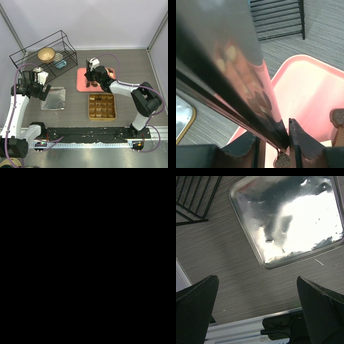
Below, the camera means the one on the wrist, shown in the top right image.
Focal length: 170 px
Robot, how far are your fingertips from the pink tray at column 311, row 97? That's about 128 millimeters.
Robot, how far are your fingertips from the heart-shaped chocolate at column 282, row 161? That's about 101 millimeters.
